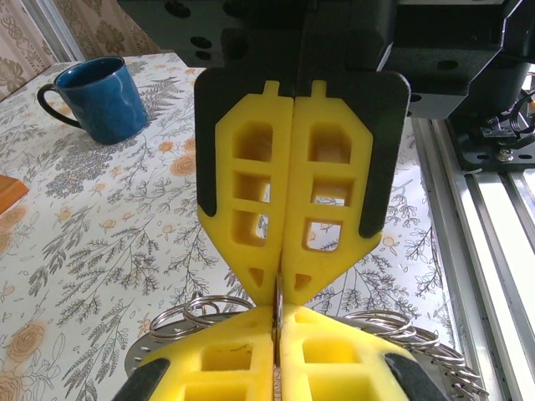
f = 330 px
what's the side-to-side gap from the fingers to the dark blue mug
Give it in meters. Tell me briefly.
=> My estimate is 0.206 meters left.
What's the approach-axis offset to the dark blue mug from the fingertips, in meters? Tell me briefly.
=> Still 0.328 meters.
